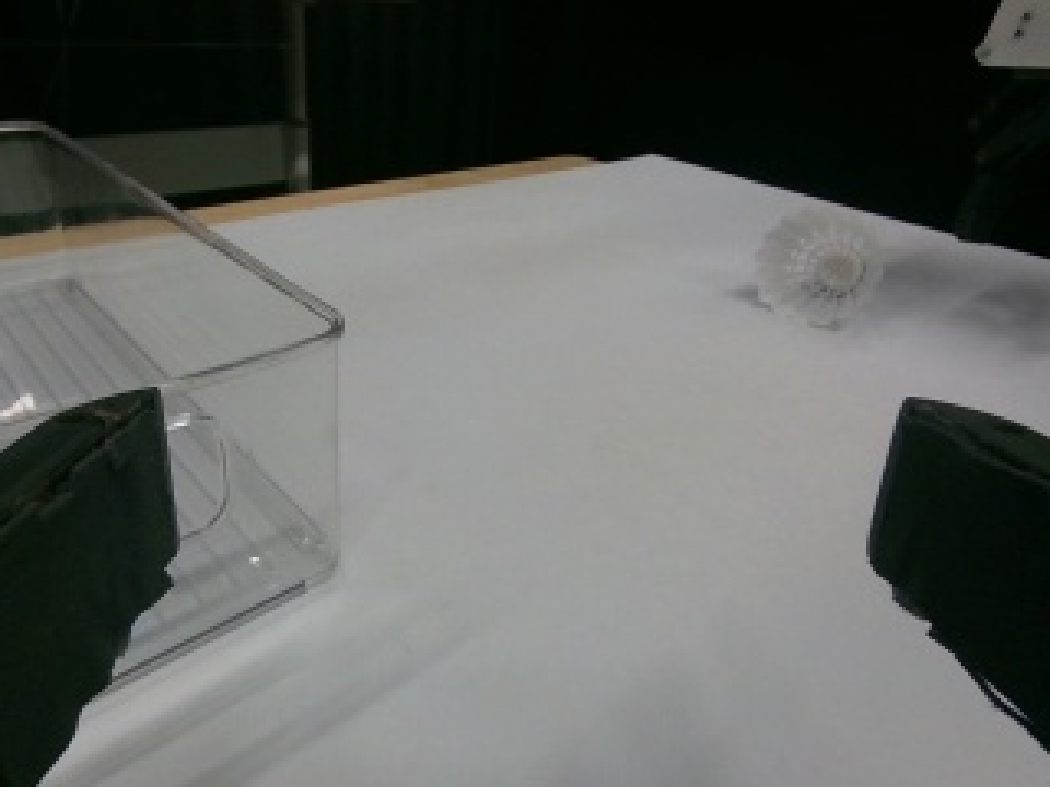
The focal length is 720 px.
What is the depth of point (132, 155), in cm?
125.4
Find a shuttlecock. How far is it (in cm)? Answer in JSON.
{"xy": [821, 267], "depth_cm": 39.6}
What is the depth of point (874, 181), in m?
0.817
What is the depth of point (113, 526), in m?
0.074
